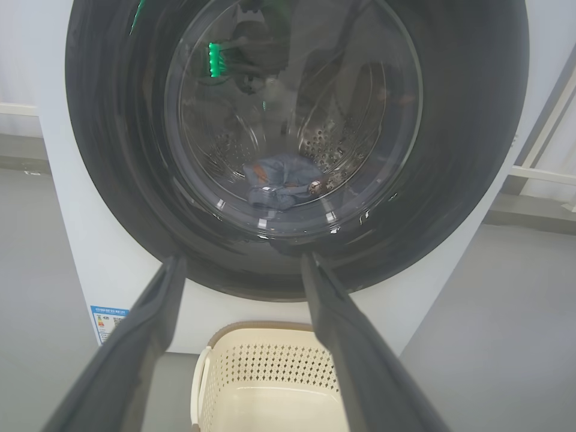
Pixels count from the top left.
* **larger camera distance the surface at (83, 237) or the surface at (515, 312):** The surface at (515, 312)
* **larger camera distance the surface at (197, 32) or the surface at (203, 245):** The surface at (203, 245)
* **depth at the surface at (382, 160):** 40.8 centimetres
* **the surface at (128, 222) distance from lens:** 36.0 centimetres
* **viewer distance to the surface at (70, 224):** 38.2 centimetres
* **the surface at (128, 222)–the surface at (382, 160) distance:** 34.8 centimetres
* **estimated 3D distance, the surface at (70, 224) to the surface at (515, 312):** 114.2 centimetres
